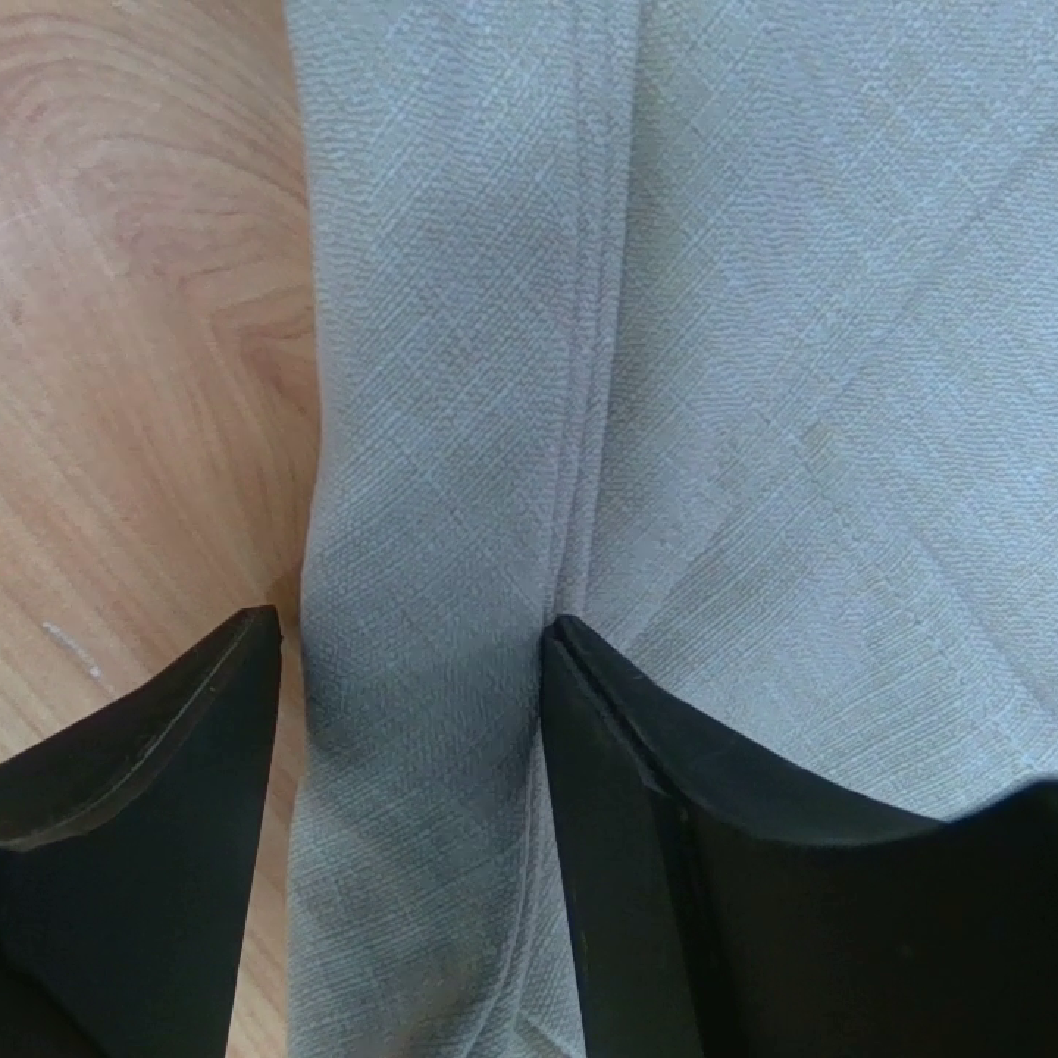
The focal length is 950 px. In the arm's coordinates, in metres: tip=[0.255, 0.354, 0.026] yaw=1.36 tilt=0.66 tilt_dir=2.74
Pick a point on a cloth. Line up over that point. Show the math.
Cloth: at (842, 296)
Spot straight below the gripper: (406, 634)
Offset right in the picture ≈ 0.072 m
Offset up in the picture ≈ 0.051 m
Picture right, in the arm's axes = (cos(yaw), sin(yaw)) = (cos(1.36), sin(1.36)) = (0.209, 0.978)
Picture up, in the arm's axes = (-sin(yaw), cos(yaw)) = (-0.978, 0.209)
Move = offset right × picture right + offset up × picture up = 0.072 × (0.209, 0.978) + 0.051 × (-0.978, 0.209) = (-0.035, 0.081) m
New position = tip + move = (0.255, 0.354) + (-0.035, 0.081) = (0.220, 0.435) m
Distance to move = √((-0.035)² + 0.081²) = 0.088 m
Lined up to begin with (within 0.02 m)? 0.088 ≥ 0.02, so no
